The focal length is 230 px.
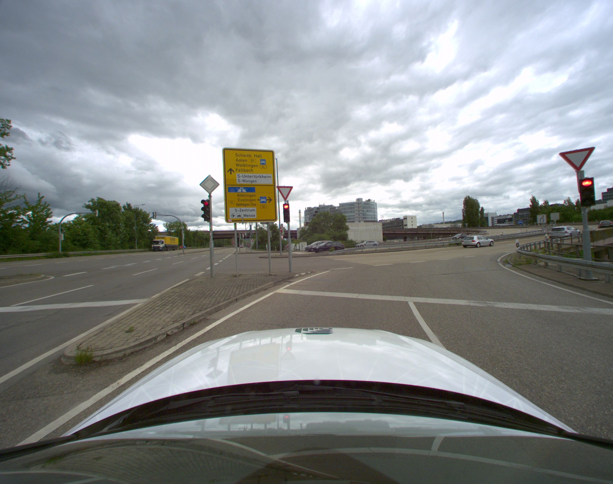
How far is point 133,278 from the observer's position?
1056cm

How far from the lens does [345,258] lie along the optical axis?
2012 cm

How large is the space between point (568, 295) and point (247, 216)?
35.0 ft

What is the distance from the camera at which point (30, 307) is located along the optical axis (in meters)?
5.71

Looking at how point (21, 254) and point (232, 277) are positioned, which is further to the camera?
point (21, 254)

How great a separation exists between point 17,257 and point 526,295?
41.5 m

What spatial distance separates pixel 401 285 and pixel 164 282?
9.29 meters

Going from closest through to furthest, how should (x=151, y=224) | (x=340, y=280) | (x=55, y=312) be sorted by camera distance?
(x=55, y=312)
(x=340, y=280)
(x=151, y=224)

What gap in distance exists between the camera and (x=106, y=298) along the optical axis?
6.68m

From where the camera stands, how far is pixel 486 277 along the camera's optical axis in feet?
29.2

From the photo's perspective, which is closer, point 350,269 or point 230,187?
point 230,187

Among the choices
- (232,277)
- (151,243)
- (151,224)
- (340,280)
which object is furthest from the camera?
(151,243)

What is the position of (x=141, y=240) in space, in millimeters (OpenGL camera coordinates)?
(-43200, 81, -58389)

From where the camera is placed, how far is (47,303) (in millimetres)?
6097

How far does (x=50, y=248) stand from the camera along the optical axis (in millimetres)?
30632

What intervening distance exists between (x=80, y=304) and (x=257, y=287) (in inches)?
174

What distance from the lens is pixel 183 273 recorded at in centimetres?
1235

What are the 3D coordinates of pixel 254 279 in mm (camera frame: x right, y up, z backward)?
(-2158, -1472, -8833)

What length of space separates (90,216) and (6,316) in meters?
46.9

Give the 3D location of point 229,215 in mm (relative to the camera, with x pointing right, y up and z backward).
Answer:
(-3531, 1082, -9935)

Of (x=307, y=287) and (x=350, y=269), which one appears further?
(x=350, y=269)

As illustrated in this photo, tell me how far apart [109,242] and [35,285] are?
43.0 metres

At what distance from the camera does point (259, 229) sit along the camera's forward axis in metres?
64.0
